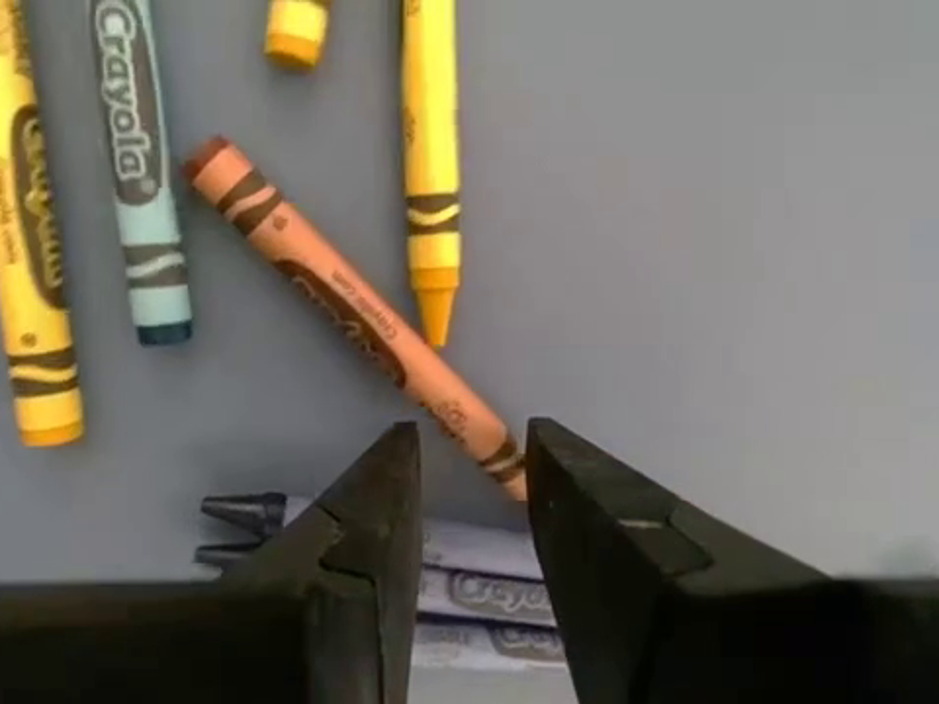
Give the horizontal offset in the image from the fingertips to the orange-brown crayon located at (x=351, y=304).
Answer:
Left by 20 mm.
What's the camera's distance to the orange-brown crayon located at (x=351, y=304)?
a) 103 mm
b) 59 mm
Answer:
a
